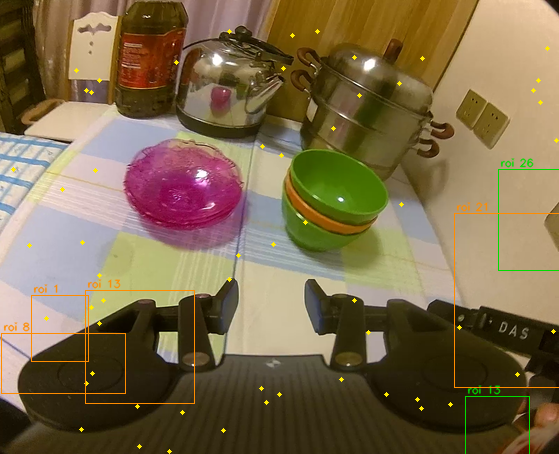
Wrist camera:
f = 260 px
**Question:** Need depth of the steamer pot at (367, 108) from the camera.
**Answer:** 44.6 cm

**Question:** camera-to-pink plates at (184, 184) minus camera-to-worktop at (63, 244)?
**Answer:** 13.5 cm

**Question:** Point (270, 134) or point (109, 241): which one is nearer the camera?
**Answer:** Point (109, 241)

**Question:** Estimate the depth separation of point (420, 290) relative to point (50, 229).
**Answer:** 13.3 cm

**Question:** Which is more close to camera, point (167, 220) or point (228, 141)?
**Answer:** Point (167, 220)

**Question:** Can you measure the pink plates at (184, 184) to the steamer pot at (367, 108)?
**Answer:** 36.7 cm

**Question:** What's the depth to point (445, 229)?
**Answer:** 54.1 cm

